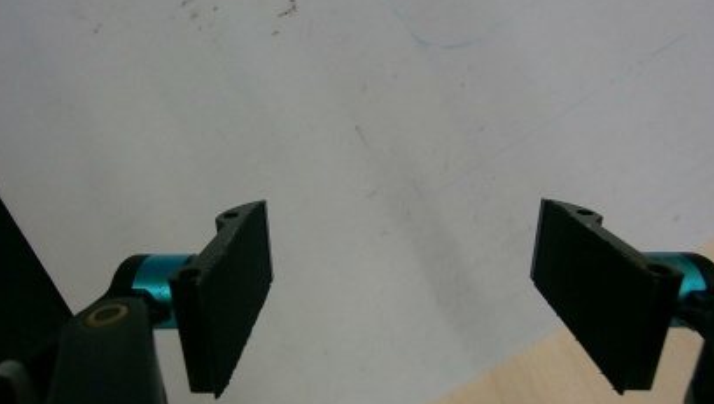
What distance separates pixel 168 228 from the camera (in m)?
0.263

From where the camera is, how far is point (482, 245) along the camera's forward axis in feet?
0.837

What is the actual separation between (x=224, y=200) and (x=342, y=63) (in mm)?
122

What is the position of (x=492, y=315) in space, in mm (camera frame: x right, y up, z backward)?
(92, -77, -256)

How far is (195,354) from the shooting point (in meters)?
0.069

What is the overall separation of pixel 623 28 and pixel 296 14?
8.58 inches

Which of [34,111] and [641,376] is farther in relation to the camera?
[34,111]

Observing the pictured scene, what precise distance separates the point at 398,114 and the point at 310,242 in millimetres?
104

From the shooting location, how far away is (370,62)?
0.833 feet

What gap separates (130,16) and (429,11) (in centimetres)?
20.4

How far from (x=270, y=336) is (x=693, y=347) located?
0.286m

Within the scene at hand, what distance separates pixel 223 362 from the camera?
0.242ft

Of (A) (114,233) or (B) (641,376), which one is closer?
(B) (641,376)

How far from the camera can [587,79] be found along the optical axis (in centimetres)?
25.0

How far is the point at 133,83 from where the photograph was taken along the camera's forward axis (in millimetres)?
261

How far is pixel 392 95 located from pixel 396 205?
7.4cm

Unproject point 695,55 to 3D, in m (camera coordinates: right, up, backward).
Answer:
(0.224, 0.097, -0.247)

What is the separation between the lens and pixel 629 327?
0.230 feet

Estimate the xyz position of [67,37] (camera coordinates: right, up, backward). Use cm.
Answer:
(-20.0, 11.4, -26.2)

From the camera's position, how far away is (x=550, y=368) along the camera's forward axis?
257 mm

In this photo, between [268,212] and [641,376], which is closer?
[641,376]
